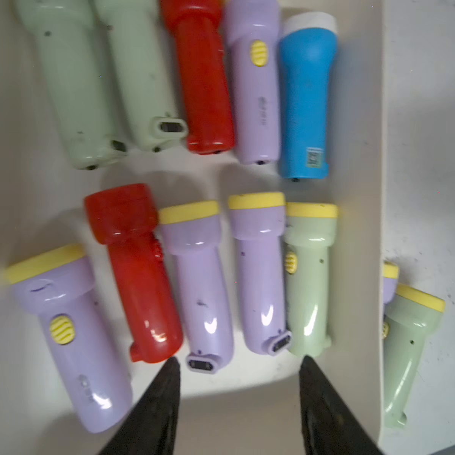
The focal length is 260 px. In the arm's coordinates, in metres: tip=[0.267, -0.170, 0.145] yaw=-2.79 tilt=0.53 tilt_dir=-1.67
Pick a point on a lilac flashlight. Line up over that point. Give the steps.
Lilac flashlight: pixel (258, 209)
Going straight down, the gripper lands at: (206, 295)
Gap right in the picture ≈ 0.037 m
Gap up in the picture ≈ 0.059 m
Picture right, in the arm's axes = (cos(yaw), sin(yaw)) = (cos(-2.79), sin(-2.79)) = (-0.939, -0.344)
Picture up, in the arm's axes = (-sin(yaw), cos(yaw)) = (0.344, -0.939)
Move = gap right · picture right + gap up · picture up = 0.037 · (-0.939, -0.344) + 0.059 · (0.344, -0.939) = (-0.014, -0.068) m
Target = tip + move = (0.267, -0.170) + (-0.014, -0.068) = (0.253, -0.238) m
Length of the move = √((-0.014)² + (-0.068)²) = 0.069 m
Already lined up (within 0.02 m)? 0.069 ≥ 0.02, so no
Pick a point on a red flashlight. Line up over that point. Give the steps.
Red flashlight: pixel (119, 209)
Going straight down, the gripper lands at: (206, 295)
Gap right in the picture ≈ -0.058 m
Gap up in the picture ≈ 0.060 m
Picture right, in the arm's axes = (cos(yaw), sin(yaw)) = (cos(-2.79), sin(-2.79)) = (-0.939, -0.344)
Picture up, in the arm's axes = (-sin(yaw), cos(yaw)) = (0.344, -0.939)
Move = gap right · picture right + gap up · picture up = -0.058 · (-0.939, -0.344) + 0.060 · (0.344, -0.939) = (0.075, -0.036) m
Target = tip + move = (0.267, -0.170) + (0.075, -0.036) = (0.342, -0.206) m
Length of the move = √(0.075² + (-0.036)²) = 0.083 m
Already lined up (within 0.02 m)? 0.083 ≥ 0.02, so no
